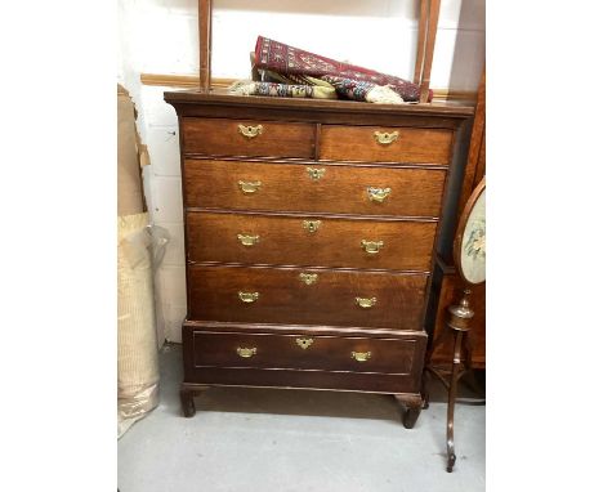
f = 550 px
Please tell me the depth of the folded textile at (326, 67) as seen from the camera. [m] Tell me briefly. -> 2.17 metres or so.
Could you figure out which of pixel (267, 128) and pixel (169, 419) is farther away? Answer in a sentence. -> That would be pixel (169, 419).
Work out how far the oak chest of drawers at (309, 241) is from the camera's viewpoint. [m] Answer in a sentence. -> The oak chest of drawers at (309, 241) sits about 2.15 metres away.
camera to pixel (358, 325) distance pls
[m] Tell me briefly. -> Around 2.27 metres.
